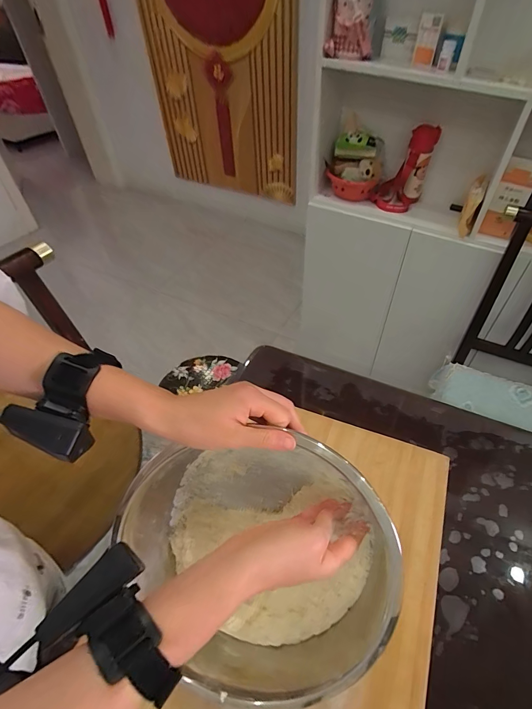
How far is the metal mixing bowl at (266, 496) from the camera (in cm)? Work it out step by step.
Opposite edges: (111, 539), (399, 539)
Actual span ≈ 34.5 cm
Span in the image = 399 - 111 = 288 px
Focal length ≈ 350 px
Distance from the camera = focal length * actual span / span in the image = 350 * 34.5 / 288 = 41.9 cm
